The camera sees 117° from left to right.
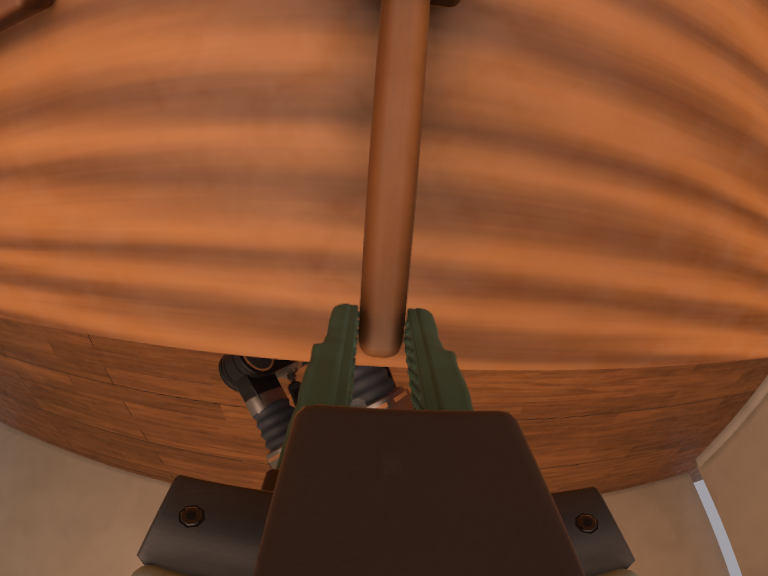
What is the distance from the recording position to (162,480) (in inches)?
84.05

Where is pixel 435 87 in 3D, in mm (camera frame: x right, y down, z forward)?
(27, -106, 179)

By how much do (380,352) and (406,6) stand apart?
0.148 metres

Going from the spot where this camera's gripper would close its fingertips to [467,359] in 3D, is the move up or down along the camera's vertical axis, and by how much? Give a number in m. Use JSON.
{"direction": "down", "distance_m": 0.041}

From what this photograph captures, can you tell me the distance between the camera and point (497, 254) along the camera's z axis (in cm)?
23.6

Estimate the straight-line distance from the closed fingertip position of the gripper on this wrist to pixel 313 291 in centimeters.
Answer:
9.8

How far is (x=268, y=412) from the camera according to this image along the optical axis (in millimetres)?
788

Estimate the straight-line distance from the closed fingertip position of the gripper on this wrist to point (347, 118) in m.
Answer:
0.111

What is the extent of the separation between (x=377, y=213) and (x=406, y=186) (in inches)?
0.62

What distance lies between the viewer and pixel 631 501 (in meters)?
2.184

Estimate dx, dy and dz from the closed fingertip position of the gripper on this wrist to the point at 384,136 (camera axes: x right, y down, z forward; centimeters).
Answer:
(0.1, -7.5, -3.0)

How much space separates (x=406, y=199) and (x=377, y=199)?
1.1cm

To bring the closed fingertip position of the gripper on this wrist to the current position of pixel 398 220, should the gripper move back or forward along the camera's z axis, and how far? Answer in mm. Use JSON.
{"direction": "back", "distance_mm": 21}

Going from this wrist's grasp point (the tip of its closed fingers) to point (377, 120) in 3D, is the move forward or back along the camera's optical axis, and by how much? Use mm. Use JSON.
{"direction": "back", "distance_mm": 30}

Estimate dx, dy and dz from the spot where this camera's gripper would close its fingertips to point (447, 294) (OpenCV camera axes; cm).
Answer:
(4.4, -1.1, 8.6)

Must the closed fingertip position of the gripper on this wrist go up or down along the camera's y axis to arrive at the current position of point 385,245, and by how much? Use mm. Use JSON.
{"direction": "up", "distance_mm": 33}

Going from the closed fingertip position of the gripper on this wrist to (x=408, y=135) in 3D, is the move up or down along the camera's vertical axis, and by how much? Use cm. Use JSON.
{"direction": "up", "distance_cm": 7.5}

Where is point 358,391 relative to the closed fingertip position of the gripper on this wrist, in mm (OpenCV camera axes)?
(-46, 173, 502)

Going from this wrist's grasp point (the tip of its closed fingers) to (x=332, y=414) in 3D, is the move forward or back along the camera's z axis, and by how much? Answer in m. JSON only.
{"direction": "back", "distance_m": 0.121}

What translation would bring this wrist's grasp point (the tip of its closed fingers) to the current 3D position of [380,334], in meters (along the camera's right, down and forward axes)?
(-0.001, 0.004, -0.007)
